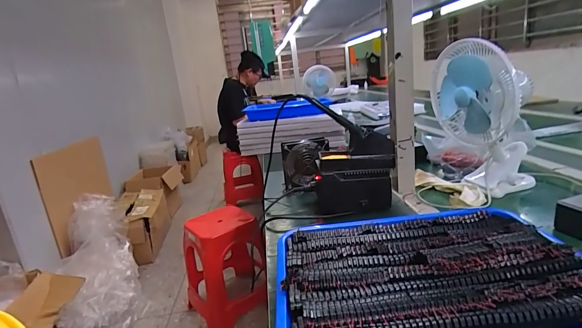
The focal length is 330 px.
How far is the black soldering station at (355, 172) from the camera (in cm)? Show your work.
Endpoints: (351, 133), (351, 212)
Real span ≈ 16.0 cm
Span in the image = 212 - 133 = 79 px
Distance from the camera = focal length × real span / span in the image = 330 × 16.0 / 79 = 66.8 cm
